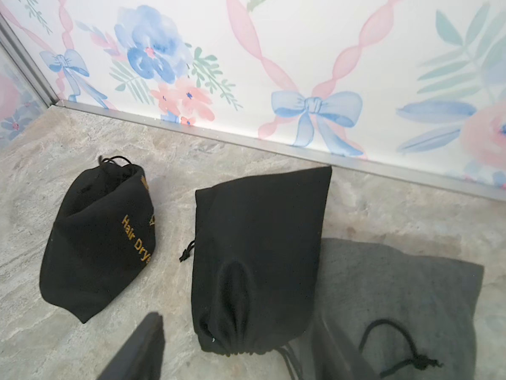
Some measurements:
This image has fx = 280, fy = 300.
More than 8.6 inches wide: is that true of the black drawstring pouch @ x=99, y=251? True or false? False.
